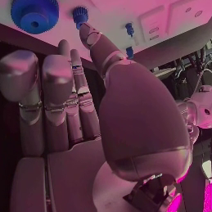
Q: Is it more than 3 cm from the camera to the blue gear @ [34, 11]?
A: Yes.
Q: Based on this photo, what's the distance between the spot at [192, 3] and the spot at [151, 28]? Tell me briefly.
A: It comes to 9.8 cm.
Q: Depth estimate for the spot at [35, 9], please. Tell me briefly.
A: The camera is 8.2 cm from the spot at [35, 9].
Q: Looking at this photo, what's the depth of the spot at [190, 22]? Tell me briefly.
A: Looks like 19.5 cm.
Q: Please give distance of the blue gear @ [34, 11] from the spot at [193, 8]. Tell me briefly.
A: Around 27.7 cm, point to point.
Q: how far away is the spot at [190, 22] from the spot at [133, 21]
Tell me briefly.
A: Around 17.0 cm, point to point.
